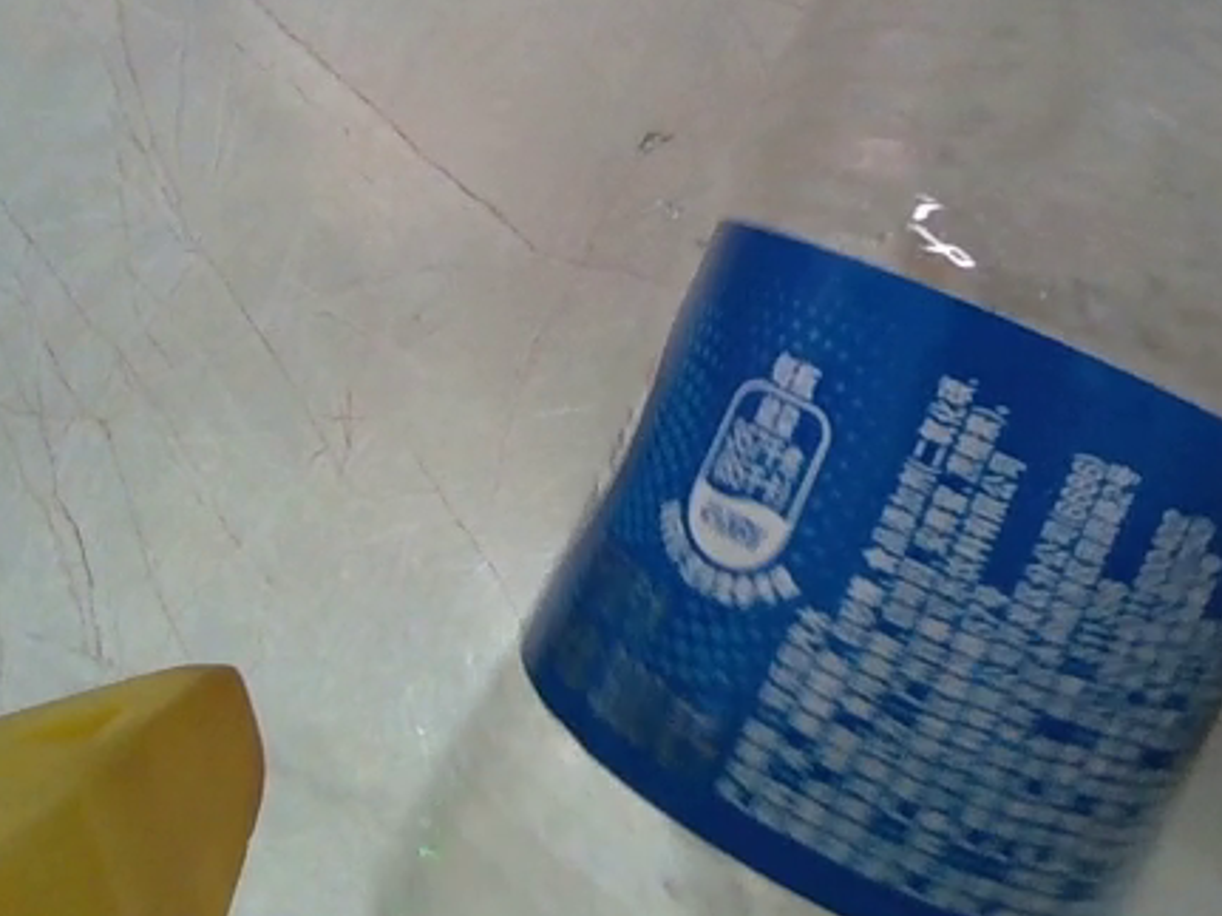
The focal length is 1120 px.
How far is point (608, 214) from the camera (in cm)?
15.2
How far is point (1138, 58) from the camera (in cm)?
12.8
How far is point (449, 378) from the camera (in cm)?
15.8
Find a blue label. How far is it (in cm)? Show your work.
Position in the image: (911, 591)
Endpoints: (769, 876), (1038, 335)
Size in the image = √((1038 - 769)² + (876 - 335)²) = 604 px
True size ≈ 4.2 cm
Distance from the camera = focal length · true size / size in the image = 1120 · 4.2 / 604 = 7.8 cm
